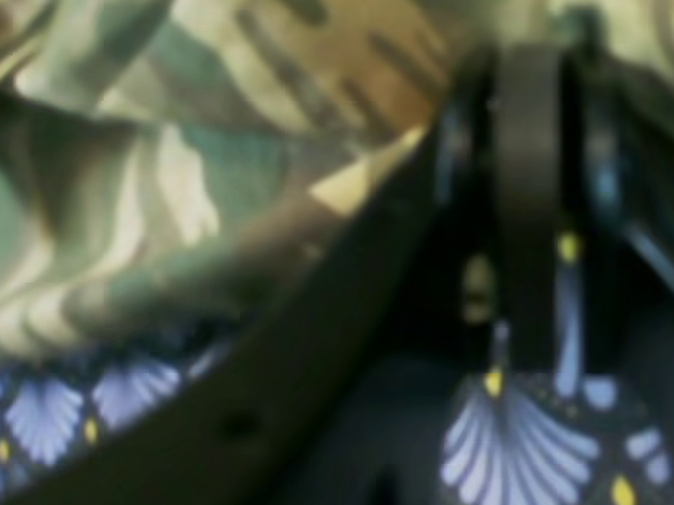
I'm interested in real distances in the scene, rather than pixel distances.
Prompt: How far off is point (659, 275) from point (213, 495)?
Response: Roughly 1.7 in.

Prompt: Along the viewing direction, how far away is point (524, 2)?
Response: Roughly 4.5 in.

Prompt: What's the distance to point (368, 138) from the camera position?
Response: Roughly 5.0 in.

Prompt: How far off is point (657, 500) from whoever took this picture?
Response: Roughly 4.4 in.

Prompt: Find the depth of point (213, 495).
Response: Roughly 2.3 in.

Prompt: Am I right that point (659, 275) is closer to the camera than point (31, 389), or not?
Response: Yes.

